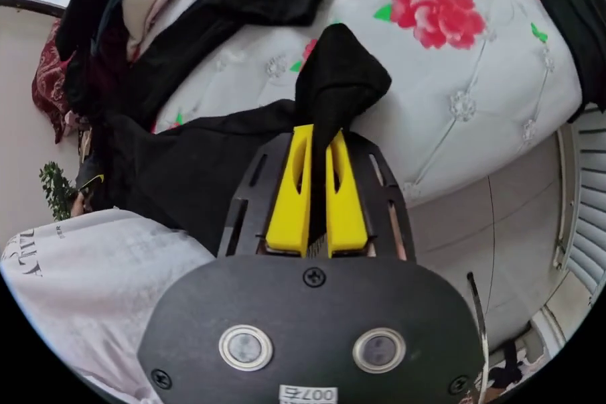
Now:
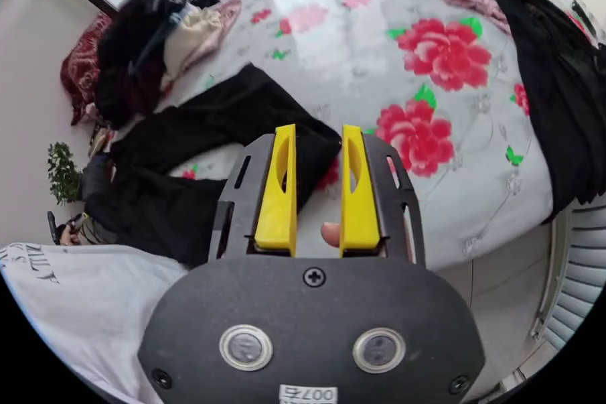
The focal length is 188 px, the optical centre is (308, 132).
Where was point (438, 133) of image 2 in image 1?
[462, 4]
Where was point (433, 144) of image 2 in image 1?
[461, 15]
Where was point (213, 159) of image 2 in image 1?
[196, 97]
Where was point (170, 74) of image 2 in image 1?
[134, 37]
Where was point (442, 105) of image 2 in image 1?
out of view
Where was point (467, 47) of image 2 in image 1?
out of view
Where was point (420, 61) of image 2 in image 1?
out of view
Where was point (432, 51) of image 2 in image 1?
out of view
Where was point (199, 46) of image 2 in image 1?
out of view
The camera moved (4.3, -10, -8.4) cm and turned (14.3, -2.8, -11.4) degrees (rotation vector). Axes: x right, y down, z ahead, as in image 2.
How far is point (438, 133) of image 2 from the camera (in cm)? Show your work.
In image 1: (462, 4)
Lens distortion: too large to triangulate
Depth ≈ 30.6 cm
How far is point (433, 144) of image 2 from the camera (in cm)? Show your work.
In image 1: (461, 15)
Lens distortion: too large to triangulate
Depth ≈ 30.3 cm
